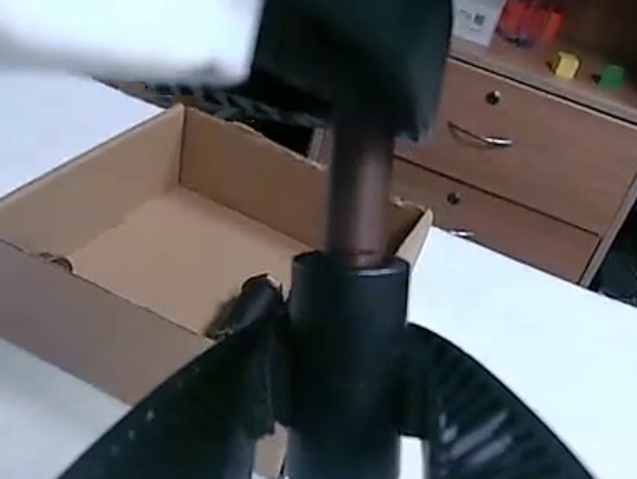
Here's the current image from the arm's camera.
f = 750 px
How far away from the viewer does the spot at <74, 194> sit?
Roughly 36.8cm.
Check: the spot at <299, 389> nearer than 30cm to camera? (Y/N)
Y
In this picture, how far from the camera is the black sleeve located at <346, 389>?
Estimated at 12.6cm.
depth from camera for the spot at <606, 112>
It's roughly 120.3cm from the lens.
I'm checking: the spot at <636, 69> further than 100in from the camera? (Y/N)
N
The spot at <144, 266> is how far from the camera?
Roughly 39.1cm.
